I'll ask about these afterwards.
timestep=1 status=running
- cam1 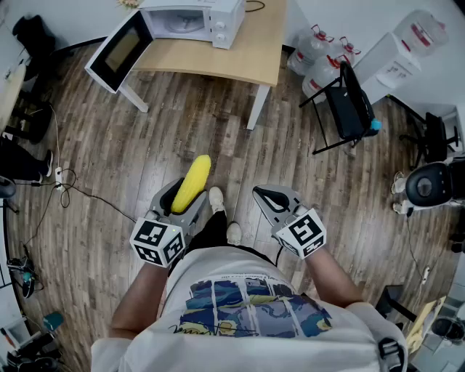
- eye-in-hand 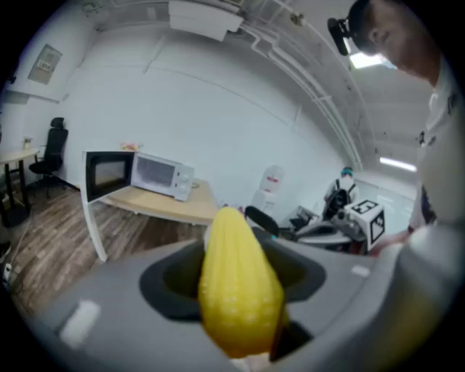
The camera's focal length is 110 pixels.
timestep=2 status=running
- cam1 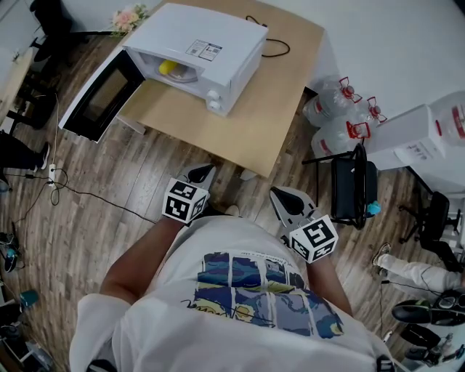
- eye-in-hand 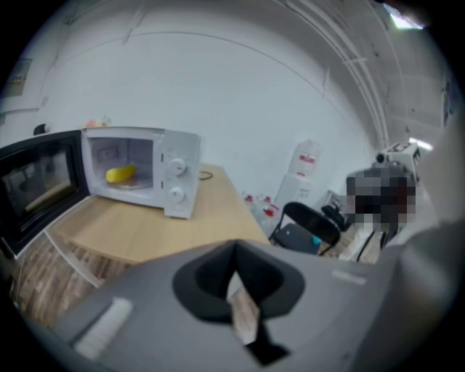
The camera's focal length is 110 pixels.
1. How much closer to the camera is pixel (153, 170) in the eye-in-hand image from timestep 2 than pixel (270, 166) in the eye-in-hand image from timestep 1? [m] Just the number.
1.53
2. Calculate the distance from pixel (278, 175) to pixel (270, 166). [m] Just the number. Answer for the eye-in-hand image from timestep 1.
0.21
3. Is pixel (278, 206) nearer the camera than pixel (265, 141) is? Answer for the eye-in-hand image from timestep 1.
Nope.
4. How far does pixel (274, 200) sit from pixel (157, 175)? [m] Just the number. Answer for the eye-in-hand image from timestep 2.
1.48
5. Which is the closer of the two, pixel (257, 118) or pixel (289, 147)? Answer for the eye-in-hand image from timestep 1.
pixel (257, 118)
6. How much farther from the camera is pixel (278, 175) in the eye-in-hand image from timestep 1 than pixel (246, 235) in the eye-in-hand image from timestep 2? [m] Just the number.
1.35
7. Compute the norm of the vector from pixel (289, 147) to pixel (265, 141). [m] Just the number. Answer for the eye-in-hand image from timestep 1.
0.58
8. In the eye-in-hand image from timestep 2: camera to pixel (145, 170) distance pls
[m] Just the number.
0.46
